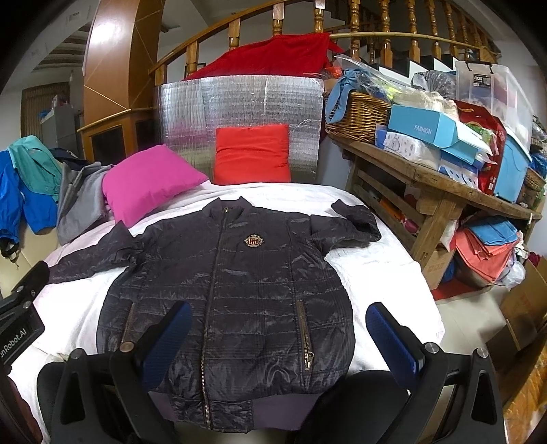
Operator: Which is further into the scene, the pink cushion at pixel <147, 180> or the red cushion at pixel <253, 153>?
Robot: red cushion
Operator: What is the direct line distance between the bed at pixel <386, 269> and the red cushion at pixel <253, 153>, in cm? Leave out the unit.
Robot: 87.1
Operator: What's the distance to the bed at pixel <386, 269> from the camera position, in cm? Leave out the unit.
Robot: 49.8
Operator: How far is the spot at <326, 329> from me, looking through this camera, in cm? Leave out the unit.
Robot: 34.0
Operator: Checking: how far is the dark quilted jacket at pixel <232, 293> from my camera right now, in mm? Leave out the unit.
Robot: 405
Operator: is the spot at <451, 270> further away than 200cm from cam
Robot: No
